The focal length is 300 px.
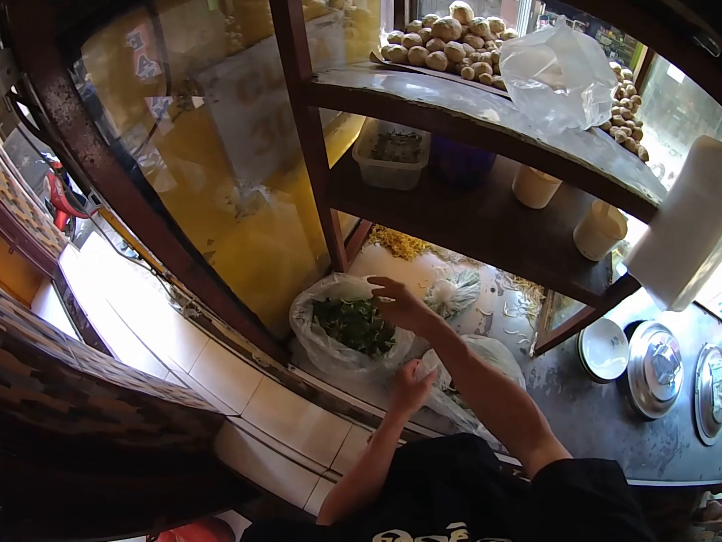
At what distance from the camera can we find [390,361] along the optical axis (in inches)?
21.76

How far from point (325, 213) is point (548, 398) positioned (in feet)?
2.105

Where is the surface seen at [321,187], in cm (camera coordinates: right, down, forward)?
(-6.7, -14.0, 49.2)

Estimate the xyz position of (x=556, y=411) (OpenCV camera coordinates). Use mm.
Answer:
(447, 328, 538)

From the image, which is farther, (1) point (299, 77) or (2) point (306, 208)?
(2) point (306, 208)

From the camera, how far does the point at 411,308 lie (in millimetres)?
451

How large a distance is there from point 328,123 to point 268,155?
0.176m

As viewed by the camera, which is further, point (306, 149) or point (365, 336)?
point (365, 336)

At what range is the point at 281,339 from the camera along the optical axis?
2.186 feet

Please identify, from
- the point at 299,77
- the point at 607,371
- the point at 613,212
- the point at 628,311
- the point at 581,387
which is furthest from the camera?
the point at 628,311

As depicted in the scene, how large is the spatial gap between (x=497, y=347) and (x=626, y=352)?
41.8 cm

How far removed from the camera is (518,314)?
2.222 feet

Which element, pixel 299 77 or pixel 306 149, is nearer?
pixel 299 77

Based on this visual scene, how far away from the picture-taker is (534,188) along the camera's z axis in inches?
16.34

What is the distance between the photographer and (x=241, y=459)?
1.061 m

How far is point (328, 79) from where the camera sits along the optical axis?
1.033 feet

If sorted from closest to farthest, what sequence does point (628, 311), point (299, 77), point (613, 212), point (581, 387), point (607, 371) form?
point (299, 77) → point (613, 212) → point (607, 371) → point (581, 387) → point (628, 311)

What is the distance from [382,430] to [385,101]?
0.452 m

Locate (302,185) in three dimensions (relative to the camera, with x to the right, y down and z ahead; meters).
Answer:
(-0.107, -0.155, 0.533)

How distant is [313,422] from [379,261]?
91.7 cm

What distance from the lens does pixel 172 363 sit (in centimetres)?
136.5

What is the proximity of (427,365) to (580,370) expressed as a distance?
46.0cm

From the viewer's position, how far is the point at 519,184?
1.451ft
